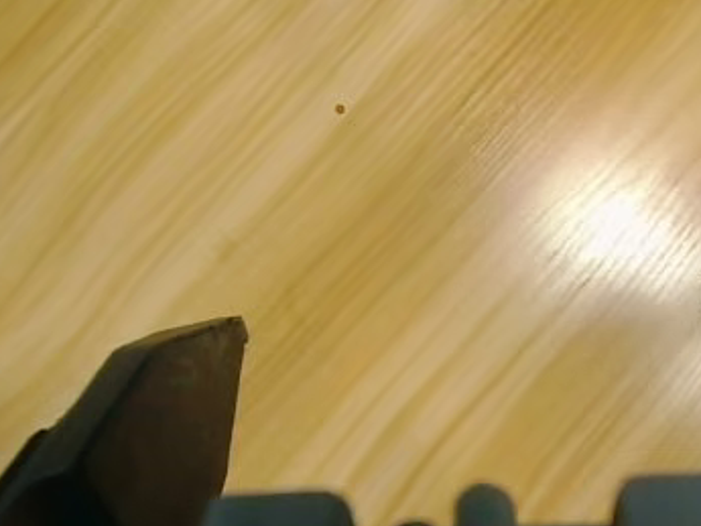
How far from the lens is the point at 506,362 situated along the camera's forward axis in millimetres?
244

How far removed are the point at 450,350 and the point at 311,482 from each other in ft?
0.26

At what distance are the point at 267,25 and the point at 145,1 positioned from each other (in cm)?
4.8

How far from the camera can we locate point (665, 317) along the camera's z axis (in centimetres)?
24.1

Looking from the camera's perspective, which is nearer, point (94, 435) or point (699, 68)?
point (94, 435)

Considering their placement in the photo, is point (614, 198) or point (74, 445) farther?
point (614, 198)

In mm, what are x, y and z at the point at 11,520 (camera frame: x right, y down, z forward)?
(-38, 29, 72)

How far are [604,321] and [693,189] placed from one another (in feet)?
0.23

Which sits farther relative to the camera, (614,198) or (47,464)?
(614,198)

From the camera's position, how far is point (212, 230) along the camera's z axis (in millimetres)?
262

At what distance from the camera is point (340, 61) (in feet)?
0.88

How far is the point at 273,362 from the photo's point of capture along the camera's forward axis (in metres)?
0.25

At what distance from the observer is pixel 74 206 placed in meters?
0.27

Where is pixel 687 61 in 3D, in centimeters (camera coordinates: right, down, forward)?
(14.6, -8.8, 25.7)

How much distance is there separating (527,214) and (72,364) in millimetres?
193

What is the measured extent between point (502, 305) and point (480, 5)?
126 mm

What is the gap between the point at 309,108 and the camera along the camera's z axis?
26.6 cm

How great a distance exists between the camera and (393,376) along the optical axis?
0.25 meters

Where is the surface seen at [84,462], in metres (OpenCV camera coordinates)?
(-0.032, 0.024, 0.078)

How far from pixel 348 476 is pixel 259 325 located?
7.1 centimetres

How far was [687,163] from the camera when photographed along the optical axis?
250mm
